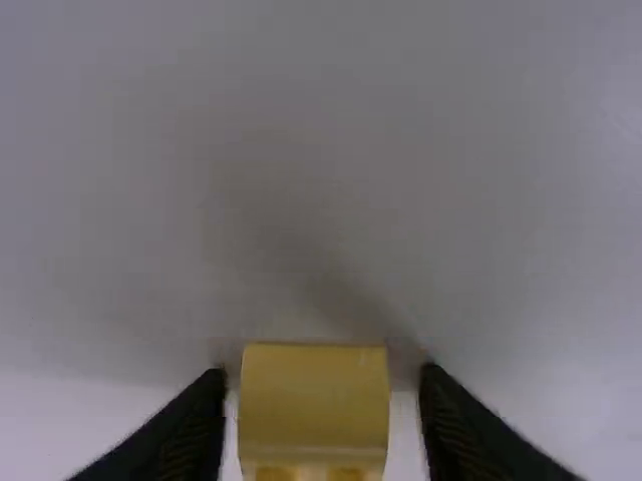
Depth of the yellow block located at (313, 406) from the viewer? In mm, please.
77 millimeters
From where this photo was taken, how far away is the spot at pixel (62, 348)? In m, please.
0.090 meters
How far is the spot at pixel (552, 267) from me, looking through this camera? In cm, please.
7.4 centimeters
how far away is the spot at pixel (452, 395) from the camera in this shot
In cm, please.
8.1 centimeters
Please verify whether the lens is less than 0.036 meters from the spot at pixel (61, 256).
Nope
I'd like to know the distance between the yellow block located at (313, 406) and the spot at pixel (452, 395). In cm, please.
2.9 centimeters
